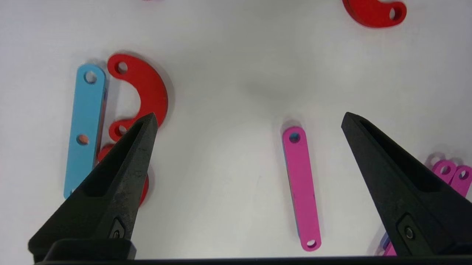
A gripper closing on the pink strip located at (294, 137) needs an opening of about 2.1cm.
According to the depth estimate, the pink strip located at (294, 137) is 20.9cm from the camera.
